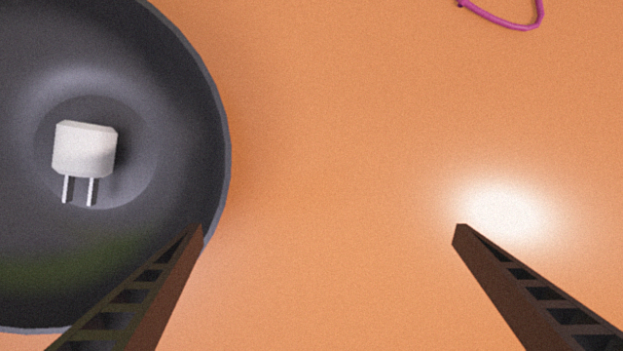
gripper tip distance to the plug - 14 cm
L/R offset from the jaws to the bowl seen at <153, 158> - left by 10 cm
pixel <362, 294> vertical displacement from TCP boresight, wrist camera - down by 11 cm
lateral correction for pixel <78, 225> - left
